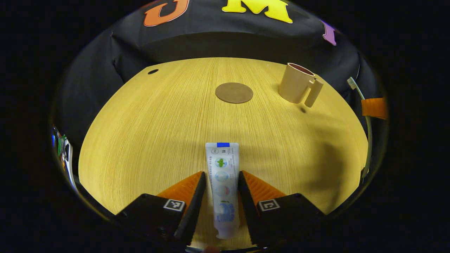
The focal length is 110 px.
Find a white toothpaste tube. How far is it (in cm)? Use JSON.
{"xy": [222, 158], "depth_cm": 13.1}
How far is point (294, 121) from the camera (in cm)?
19.9
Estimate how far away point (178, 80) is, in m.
0.284
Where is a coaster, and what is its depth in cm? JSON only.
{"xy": [234, 92], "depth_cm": 24.3}
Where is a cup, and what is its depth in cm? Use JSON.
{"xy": [295, 88], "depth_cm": 20.2}
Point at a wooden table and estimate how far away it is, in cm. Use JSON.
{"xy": [158, 123], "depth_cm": 18.6}
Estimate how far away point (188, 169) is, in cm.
14.1
